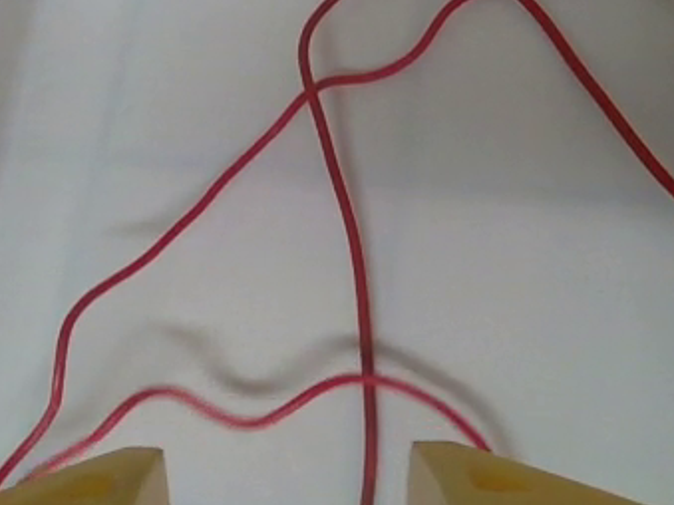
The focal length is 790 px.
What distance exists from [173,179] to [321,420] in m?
0.086

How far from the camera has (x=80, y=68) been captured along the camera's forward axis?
0.257 metres

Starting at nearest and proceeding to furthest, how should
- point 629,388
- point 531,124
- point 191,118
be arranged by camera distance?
point 629,388 < point 531,124 < point 191,118

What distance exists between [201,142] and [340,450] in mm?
101

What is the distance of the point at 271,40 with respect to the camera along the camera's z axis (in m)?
0.244

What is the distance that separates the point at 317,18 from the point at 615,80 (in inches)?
3.43

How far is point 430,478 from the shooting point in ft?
0.272

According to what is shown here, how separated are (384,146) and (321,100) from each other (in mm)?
25

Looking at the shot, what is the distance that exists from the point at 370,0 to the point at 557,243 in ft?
0.303

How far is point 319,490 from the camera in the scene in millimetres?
209

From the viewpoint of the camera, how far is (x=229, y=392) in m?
0.220

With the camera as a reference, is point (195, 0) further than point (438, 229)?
Yes

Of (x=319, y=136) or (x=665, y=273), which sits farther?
(x=319, y=136)

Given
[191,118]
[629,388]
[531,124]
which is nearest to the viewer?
[629,388]

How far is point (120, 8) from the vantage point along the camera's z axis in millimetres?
258

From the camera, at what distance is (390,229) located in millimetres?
221

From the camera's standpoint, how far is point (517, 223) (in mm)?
214

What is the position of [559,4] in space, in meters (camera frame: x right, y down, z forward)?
(0.063, -0.071, 0.226)

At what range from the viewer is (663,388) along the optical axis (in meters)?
0.197

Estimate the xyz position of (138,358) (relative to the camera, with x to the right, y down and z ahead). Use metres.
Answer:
(-0.058, 0.031, 0.229)

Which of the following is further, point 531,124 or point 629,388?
point 531,124

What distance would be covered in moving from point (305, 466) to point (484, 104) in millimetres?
111

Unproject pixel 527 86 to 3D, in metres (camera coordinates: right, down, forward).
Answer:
(0.053, -0.047, 0.222)
